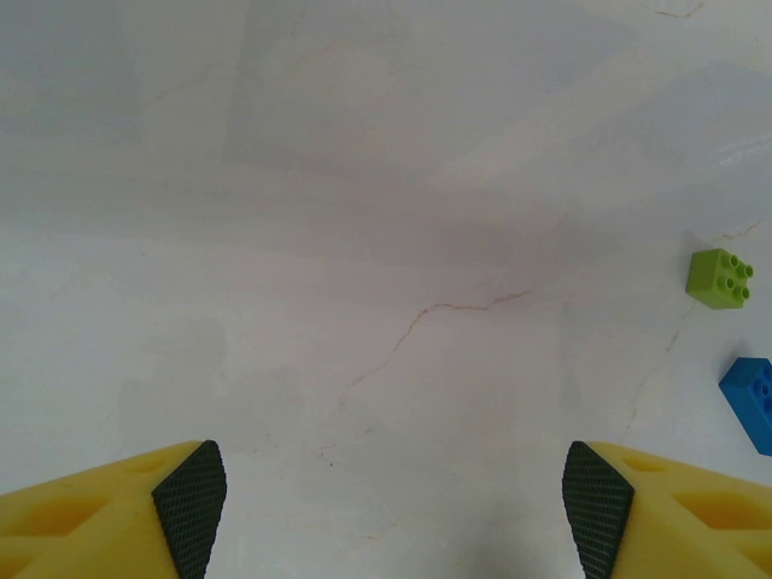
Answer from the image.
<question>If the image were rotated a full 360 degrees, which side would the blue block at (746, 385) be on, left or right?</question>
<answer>right</answer>
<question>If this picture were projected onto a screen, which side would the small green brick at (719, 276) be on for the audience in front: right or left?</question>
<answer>right</answer>
